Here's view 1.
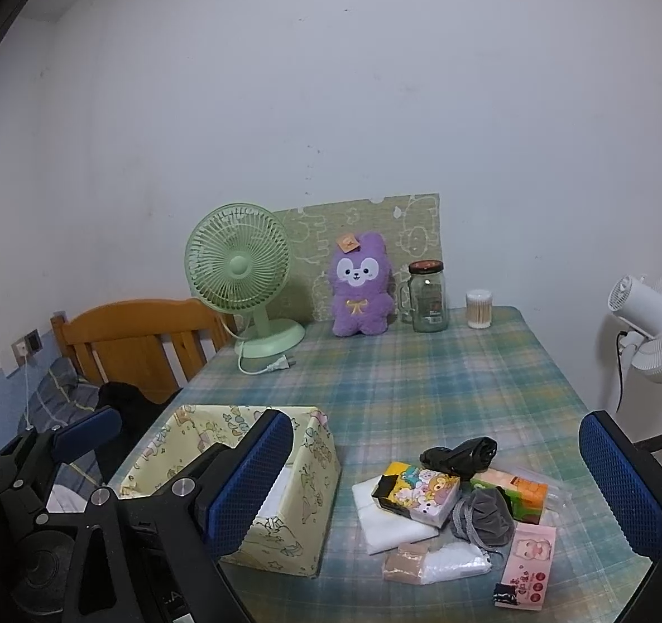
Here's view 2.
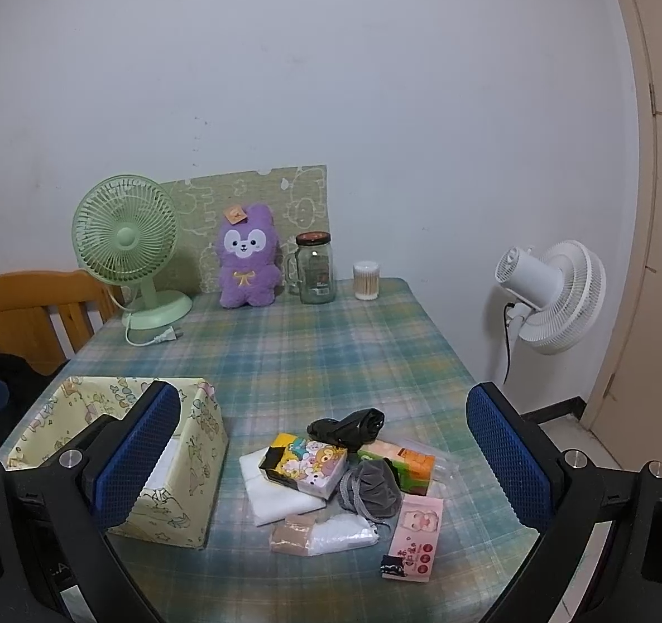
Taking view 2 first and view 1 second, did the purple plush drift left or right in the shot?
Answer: right
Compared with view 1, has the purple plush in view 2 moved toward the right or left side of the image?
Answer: left
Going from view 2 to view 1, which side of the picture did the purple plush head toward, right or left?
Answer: right
